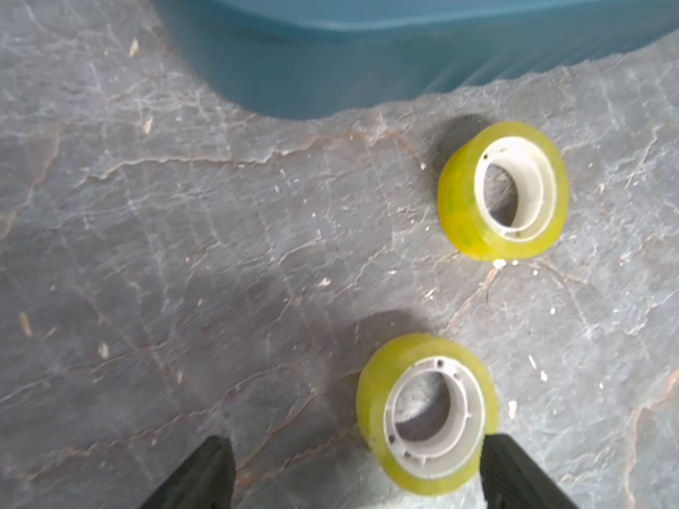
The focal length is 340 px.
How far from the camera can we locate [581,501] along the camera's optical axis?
13.7cm

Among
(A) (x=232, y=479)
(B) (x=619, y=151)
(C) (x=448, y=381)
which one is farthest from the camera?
(B) (x=619, y=151)

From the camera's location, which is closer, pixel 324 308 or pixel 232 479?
pixel 232 479

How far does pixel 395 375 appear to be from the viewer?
109 mm

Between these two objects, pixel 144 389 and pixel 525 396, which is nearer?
pixel 144 389

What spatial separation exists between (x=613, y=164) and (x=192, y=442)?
203 millimetres

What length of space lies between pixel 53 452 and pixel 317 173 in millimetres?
114

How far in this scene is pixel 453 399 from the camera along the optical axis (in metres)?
0.122

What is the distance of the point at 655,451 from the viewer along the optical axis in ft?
0.481

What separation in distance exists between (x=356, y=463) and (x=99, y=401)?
0.085 meters

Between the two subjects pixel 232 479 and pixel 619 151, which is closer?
pixel 232 479

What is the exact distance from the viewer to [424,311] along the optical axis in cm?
13.0

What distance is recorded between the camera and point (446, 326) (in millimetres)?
131

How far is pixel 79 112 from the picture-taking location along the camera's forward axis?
11.1 cm

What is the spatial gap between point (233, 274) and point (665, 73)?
224mm

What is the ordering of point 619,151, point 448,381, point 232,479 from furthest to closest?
point 619,151, point 448,381, point 232,479

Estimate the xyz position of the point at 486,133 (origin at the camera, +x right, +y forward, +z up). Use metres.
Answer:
(0.052, 0.122, 0.040)

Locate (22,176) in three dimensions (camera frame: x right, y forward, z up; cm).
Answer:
(-9.5, 10.6, 2.2)

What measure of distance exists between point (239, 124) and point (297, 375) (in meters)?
0.084

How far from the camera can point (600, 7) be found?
77mm

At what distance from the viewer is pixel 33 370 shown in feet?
0.337

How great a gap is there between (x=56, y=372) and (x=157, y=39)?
0.103 meters

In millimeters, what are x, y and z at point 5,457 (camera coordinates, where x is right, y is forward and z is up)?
(-95, 100, -54)
